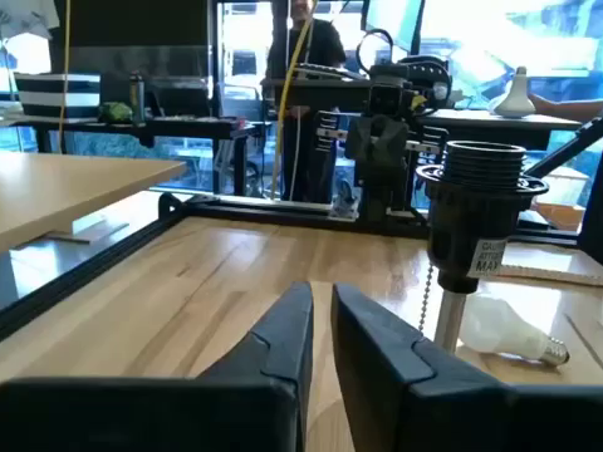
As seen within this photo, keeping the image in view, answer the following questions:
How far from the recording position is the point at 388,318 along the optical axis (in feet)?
0.271

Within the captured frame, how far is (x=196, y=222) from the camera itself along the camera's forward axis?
2.546 ft

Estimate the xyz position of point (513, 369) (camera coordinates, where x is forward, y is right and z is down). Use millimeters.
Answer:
(401, 203, 138)

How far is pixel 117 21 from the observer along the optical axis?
2778mm

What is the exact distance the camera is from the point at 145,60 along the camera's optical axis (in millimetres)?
2795

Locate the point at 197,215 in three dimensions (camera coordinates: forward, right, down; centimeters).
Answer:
(81.1, -21.1, -2.2)

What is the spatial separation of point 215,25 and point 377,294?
257.2 cm

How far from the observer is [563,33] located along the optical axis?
252.0 centimetres

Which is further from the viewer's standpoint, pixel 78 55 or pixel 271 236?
pixel 78 55

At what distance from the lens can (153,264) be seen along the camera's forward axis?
22.93 inches

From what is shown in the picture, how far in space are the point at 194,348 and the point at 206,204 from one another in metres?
0.465

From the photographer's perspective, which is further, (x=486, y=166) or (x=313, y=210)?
(x=313, y=210)

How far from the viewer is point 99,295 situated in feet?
1.586

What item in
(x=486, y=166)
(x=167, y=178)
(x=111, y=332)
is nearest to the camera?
(x=486, y=166)

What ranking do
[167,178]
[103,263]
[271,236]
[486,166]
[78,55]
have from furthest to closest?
[78,55], [167,178], [271,236], [103,263], [486,166]

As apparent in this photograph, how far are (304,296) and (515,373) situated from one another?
385mm

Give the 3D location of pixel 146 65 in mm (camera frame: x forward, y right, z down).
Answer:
(2802, -1100, -1133)

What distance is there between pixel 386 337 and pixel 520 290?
0.580 meters

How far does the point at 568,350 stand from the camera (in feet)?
1.442

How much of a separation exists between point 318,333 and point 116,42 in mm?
3080

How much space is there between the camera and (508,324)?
1.391 ft

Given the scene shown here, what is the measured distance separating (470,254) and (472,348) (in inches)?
10.87

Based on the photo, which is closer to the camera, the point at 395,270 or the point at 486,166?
the point at 486,166
